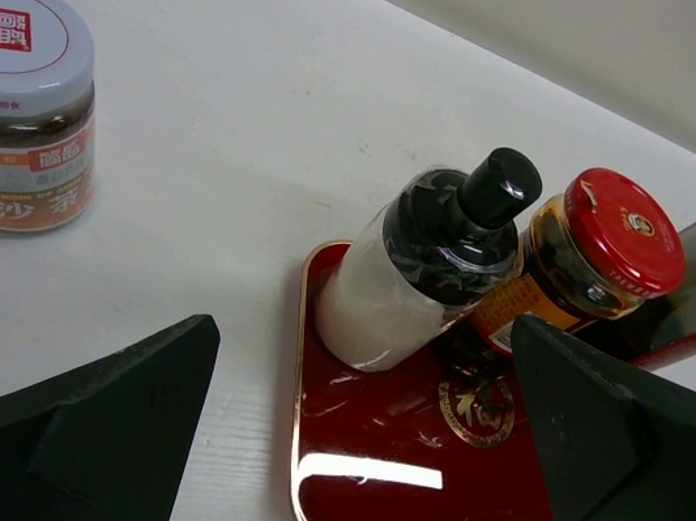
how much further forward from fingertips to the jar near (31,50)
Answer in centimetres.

Along the gripper's pointing direction, the jar near (31,50) lies ahead of the fingertips by 9.6 centimetres.

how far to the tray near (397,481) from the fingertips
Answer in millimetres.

The straight-line distance between the gripper tips and the tray near (397,481) is 148 millimetres.

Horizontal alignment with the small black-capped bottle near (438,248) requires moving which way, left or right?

Relative to the end effector, the small black-capped bottle near (438,248) falls on the right.

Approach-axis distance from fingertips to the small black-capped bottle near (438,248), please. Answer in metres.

To be level with the small black-capped bottle near (438,248), the gripper must still advance 0.052 metres.

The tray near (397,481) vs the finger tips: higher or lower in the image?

The tray near (397,481) is lower in the image.

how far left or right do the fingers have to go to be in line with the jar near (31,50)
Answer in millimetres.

Taken left-right from the claw, the jar near (31,50) is located 121 millimetres left.

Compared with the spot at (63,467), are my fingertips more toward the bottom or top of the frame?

The fingertips are closer to the top edge than the spot at (63,467).

